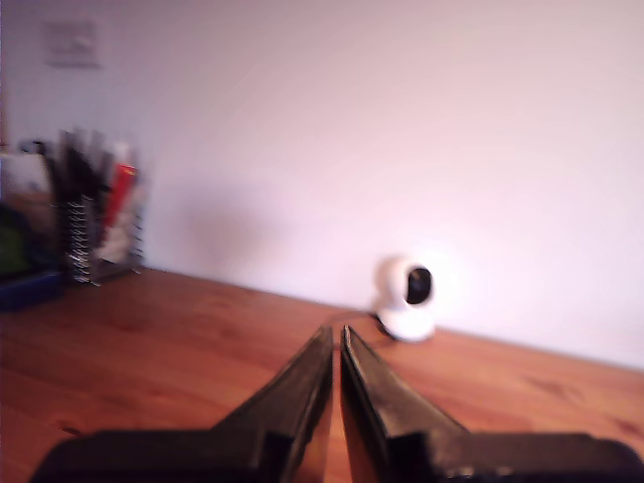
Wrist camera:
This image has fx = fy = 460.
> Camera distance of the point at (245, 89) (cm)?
77.1 cm
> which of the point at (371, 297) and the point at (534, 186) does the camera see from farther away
The point at (371, 297)
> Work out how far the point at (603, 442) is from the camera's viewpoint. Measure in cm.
5.6 cm
